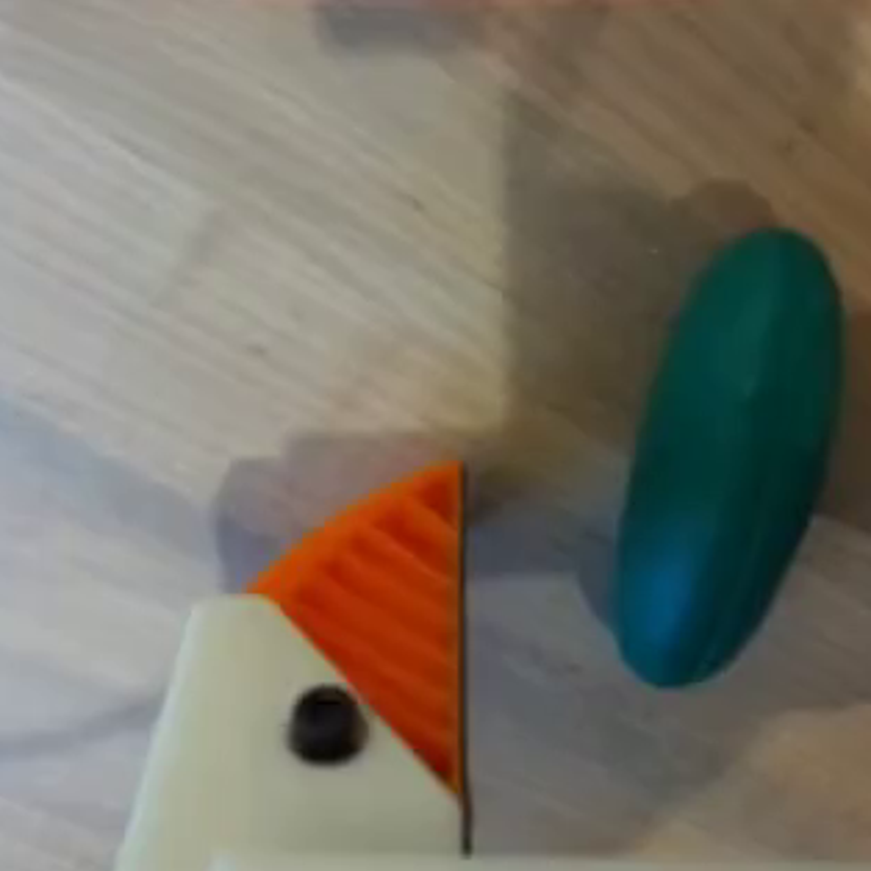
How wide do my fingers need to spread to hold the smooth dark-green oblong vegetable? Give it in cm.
Close to 3.1 cm.
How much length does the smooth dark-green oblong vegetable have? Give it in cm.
It's 8.5 cm long.
